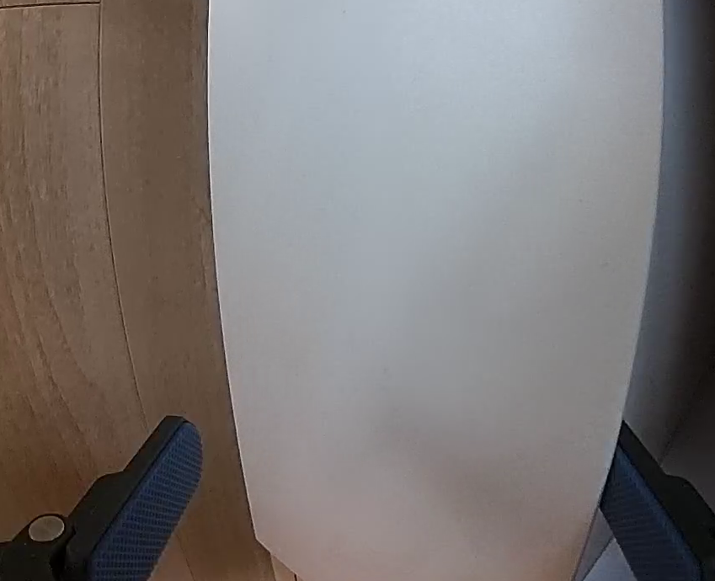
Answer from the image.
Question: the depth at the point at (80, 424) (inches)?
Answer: 9.8 inches

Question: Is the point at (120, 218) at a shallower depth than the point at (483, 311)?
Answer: no

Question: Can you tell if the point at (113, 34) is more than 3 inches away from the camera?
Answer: yes

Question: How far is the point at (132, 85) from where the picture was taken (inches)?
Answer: 8.9 inches

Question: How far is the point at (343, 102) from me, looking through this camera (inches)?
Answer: 4.8 inches

